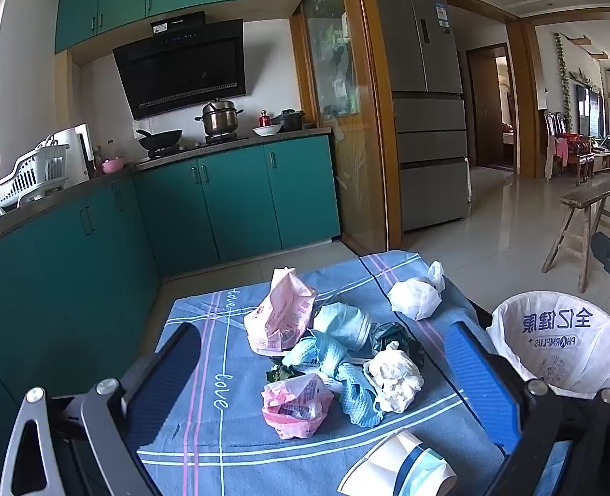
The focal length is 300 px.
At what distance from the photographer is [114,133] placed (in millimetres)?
1849

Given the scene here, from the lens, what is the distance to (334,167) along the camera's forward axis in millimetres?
1949

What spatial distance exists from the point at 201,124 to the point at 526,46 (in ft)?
14.123

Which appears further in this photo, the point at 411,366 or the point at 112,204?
the point at 112,204

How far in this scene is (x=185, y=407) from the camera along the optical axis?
0.342 meters

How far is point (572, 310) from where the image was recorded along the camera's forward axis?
389mm

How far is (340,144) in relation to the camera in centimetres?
176.3

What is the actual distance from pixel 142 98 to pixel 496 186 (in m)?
3.701

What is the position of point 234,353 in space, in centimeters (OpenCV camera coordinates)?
(-11.4, 16.7, 44.2)

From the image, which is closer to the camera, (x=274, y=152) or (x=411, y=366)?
(x=411, y=366)

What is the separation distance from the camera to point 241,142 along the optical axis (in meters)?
1.708

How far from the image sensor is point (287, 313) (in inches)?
17.99

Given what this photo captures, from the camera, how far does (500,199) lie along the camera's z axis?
249.5cm

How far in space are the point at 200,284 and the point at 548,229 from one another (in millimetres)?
2519

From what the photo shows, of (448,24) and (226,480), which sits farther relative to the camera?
(448,24)

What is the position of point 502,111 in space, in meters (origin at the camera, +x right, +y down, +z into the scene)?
(3.451, -2.403, 3.975)

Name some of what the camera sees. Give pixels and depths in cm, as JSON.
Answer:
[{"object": "flattened paper cup", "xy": [399, 474], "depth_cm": 19.8}, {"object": "pale blue wad", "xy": [346, 325], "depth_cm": 38.2}, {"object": "teal rag", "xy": [334, 366], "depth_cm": 32.7}, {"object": "scrunched white tissue", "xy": [394, 378], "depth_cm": 28.9}, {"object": "knotted white plastic bag", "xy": [416, 296], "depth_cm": 42.7}, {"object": "blue plaid cloth", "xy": [218, 458], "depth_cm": 26.6}]

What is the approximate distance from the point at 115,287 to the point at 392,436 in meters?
1.253
